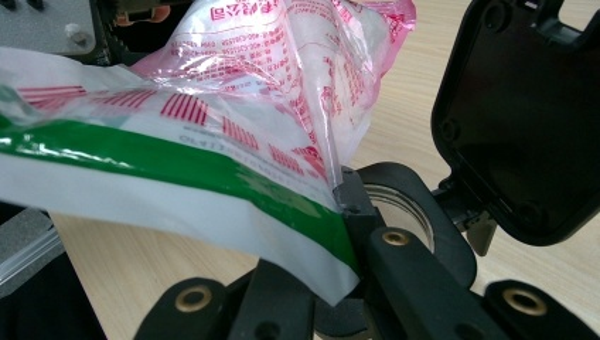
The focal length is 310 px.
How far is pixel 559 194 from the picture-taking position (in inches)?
3.74

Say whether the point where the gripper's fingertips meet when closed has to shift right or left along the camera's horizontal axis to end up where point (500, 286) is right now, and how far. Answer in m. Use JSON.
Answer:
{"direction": "right", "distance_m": 0.030}

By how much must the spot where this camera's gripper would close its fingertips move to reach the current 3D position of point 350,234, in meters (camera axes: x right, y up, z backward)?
(0.004, -0.008, 0.032)

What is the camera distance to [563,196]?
0.307ft

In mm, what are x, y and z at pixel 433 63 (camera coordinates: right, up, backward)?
(153, 122, -346)

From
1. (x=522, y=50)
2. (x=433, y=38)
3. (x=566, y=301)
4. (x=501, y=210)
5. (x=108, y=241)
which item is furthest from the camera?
(x=433, y=38)

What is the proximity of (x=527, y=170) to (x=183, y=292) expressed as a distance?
113 millimetres

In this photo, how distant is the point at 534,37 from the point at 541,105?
0.81 inches

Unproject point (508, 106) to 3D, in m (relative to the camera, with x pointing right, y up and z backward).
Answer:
(0.074, 0.022, -0.107)

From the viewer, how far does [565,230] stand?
9.4cm

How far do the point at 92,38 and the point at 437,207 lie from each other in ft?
0.49

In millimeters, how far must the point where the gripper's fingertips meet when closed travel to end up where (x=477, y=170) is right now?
69

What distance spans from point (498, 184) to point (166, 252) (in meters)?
0.24

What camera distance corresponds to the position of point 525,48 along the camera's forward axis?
95 mm

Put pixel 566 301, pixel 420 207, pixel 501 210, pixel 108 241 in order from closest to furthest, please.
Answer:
pixel 501 210
pixel 420 207
pixel 566 301
pixel 108 241

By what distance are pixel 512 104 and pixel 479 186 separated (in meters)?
0.04

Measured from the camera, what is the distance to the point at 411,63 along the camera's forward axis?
355 mm

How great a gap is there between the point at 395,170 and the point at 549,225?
0.221ft

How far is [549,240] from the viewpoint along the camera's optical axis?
0.325ft

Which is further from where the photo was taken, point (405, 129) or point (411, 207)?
point (405, 129)

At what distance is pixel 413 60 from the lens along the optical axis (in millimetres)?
357

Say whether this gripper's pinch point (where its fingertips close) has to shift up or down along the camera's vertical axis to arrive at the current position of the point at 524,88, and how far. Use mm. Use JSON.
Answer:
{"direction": "up", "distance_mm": 35}

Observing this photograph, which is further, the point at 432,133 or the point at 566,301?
the point at 566,301

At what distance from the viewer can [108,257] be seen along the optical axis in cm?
26.1

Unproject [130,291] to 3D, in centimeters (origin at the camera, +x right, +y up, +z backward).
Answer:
(-12.9, -9.3, -23.5)

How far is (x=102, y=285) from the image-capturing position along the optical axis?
0.800ft

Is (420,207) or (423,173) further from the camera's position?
(423,173)
